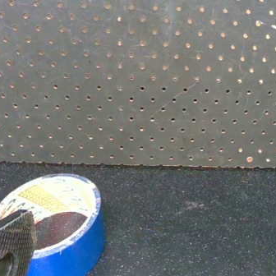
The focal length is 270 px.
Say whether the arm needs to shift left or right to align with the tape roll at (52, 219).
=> Left
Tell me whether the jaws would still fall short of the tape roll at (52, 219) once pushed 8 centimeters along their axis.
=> Yes
